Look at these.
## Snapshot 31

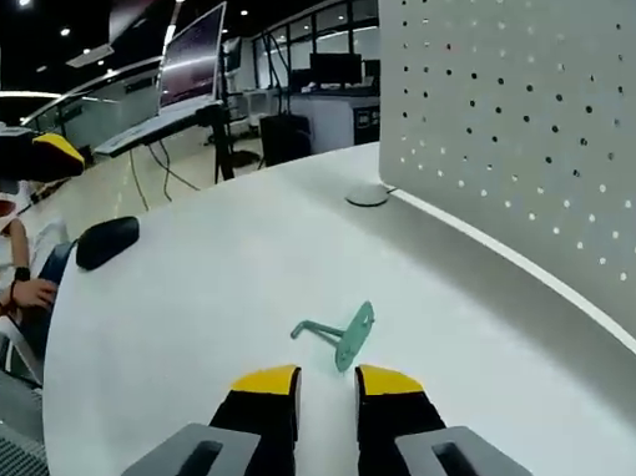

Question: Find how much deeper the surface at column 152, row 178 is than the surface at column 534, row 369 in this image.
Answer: ~284.6 cm

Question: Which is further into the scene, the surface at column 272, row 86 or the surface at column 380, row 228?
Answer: the surface at column 272, row 86

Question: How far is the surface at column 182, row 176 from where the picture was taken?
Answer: ~291.3 cm

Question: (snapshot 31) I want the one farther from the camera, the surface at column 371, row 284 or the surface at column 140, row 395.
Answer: the surface at column 371, row 284

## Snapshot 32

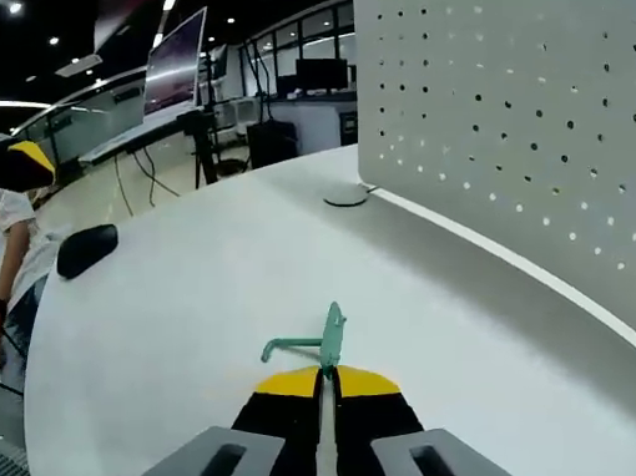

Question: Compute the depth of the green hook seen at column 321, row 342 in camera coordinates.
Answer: ~13.8 cm

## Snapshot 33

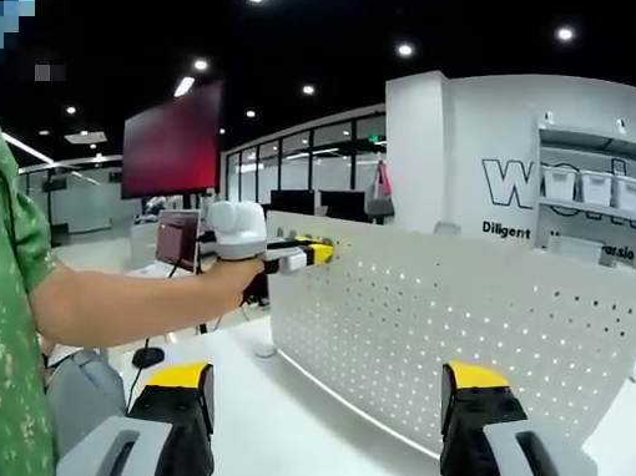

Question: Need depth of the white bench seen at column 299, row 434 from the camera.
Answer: ~38.2 cm

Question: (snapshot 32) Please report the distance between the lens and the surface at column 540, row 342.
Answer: ~11.5 cm

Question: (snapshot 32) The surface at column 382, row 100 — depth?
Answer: ~23.6 cm

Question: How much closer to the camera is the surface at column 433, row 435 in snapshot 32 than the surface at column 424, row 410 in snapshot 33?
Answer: 27.2 cm

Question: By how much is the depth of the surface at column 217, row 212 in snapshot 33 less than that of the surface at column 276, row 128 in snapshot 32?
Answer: 198.8 cm

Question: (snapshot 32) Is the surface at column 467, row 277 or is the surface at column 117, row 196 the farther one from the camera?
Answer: the surface at column 117, row 196

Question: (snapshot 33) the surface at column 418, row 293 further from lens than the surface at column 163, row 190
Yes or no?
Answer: no

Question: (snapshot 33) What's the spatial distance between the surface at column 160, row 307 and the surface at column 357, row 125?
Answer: ~422.8 cm

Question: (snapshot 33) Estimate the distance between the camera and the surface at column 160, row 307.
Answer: ~26.2 cm

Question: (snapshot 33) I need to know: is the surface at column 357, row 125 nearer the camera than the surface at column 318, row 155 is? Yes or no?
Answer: yes

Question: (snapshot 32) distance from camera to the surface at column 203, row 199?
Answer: ~33.1 cm

